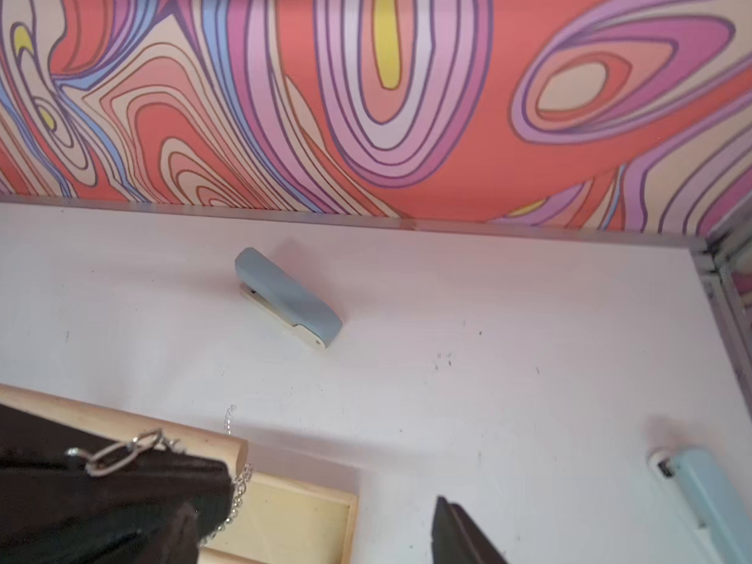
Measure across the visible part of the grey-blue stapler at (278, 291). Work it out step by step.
Real size ≈ 15.4 cm
Edges: (237, 255), (334, 339)
Size in the image = √((334 − 237)² + (339 − 255)²) = 128 px
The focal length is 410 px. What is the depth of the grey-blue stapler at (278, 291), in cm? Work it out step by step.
Depth = focal length × real size / size in the image = 410 × 15.4 / 128 = 49.3 cm
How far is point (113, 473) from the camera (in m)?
0.10
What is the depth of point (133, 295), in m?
0.57
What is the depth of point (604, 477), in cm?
40.6
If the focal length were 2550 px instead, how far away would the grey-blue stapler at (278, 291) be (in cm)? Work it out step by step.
Depth = focal length × real size / size in the image = 2550 × 15.4 / 128 = 306.8 cm
